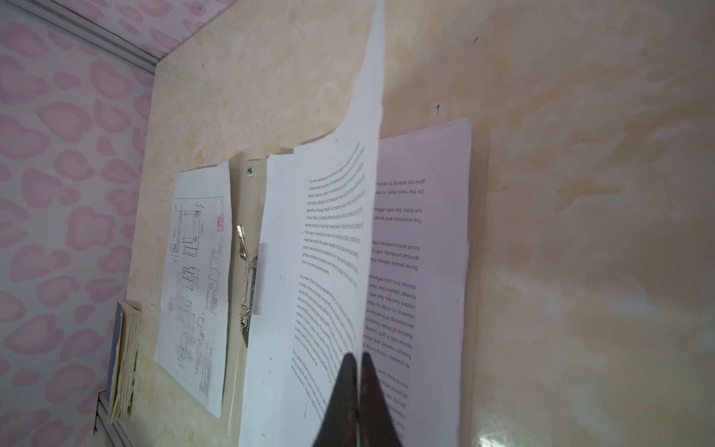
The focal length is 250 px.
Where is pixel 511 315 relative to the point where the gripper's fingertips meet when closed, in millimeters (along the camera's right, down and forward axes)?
(94, 1, 55)

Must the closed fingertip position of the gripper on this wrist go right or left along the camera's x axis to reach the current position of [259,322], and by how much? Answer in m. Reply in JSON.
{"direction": "left", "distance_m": 0.103}

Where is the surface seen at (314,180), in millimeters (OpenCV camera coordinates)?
(-41, -40, 246)

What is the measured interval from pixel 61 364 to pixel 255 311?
60.1 cm

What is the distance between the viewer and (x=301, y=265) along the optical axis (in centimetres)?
24.2

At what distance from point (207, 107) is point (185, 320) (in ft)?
1.018

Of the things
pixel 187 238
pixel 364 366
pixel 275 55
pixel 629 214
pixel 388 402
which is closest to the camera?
pixel 364 366

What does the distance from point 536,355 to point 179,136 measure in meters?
0.561

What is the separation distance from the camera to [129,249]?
603mm

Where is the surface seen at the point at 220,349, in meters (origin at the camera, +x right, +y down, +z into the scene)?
(-0.170, 0.148, 0.313)

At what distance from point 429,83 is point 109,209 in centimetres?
73.1

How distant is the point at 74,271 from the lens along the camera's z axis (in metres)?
0.532

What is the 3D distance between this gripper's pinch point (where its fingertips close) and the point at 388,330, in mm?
102

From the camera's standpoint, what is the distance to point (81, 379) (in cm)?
55.2

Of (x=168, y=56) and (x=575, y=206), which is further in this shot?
(x=168, y=56)

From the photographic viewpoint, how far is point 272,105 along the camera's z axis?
299 mm

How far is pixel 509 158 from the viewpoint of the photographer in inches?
6.13

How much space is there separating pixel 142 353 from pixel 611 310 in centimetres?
65.0

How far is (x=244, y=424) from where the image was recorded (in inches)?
10.87

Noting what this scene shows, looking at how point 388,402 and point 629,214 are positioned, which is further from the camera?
point 388,402

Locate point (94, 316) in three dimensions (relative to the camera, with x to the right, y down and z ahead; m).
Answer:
(-0.590, 0.195, 0.562)

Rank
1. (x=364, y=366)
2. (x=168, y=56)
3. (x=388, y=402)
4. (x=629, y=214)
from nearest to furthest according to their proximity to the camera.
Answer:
(x=364, y=366)
(x=629, y=214)
(x=388, y=402)
(x=168, y=56)

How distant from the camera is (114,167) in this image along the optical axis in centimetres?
57.2

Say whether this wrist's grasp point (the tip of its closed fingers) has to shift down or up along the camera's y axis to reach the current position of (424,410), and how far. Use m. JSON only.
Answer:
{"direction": "down", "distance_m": 0.069}

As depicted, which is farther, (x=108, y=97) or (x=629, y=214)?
(x=108, y=97)

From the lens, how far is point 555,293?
139 mm

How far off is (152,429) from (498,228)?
0.587 m
